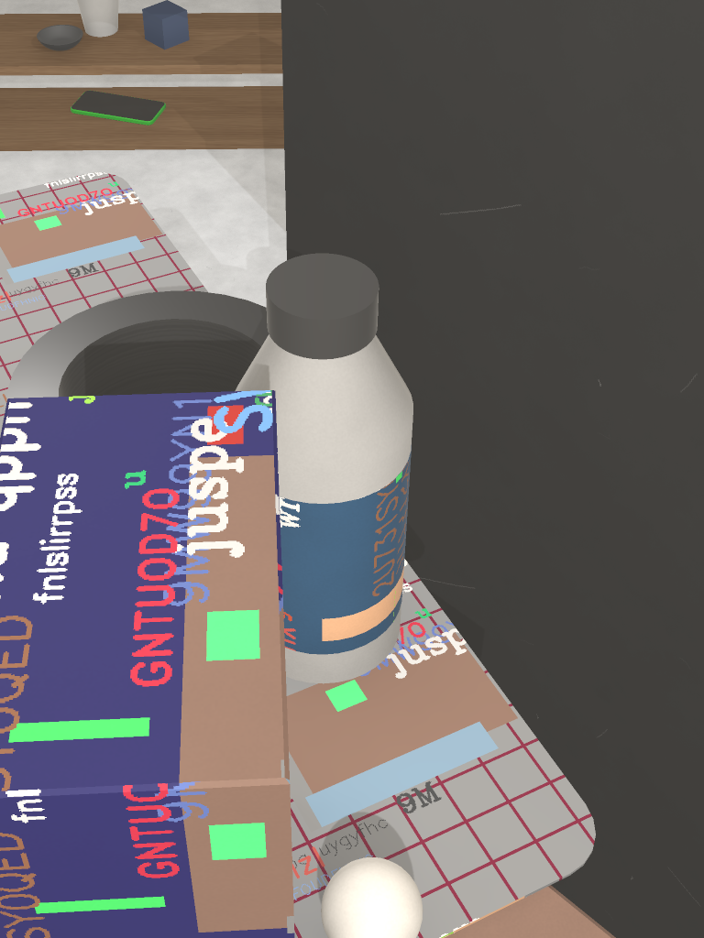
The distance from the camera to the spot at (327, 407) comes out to 35.6 centimeters.
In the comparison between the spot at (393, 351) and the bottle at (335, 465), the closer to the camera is the bottle at (335, 465).
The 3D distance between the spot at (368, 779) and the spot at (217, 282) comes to 167.5 centimeters.
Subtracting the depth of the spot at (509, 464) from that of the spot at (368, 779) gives -45.5 centimeters.
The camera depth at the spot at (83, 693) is 22.7 centimeters.
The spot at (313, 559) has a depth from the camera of 38.6 centimeters.
